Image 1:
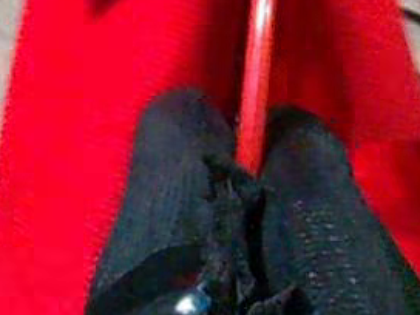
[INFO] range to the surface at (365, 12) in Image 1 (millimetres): 115
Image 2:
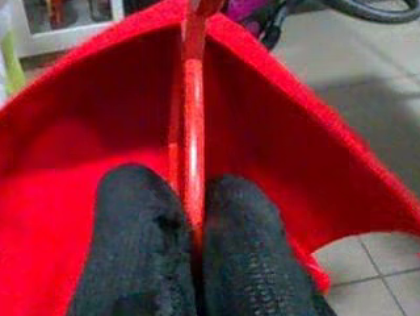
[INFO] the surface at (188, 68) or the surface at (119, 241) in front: surface at (119, 241)
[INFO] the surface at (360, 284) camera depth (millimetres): 959
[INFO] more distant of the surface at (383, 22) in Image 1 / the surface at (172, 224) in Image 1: surface at (383, 22) in Image 1
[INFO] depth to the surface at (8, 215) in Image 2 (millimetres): 137
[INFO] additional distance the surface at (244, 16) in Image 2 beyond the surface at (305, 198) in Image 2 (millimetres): 1238
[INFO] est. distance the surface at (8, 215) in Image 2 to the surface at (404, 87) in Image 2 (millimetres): 1309
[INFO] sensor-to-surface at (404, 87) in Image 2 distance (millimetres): 1328
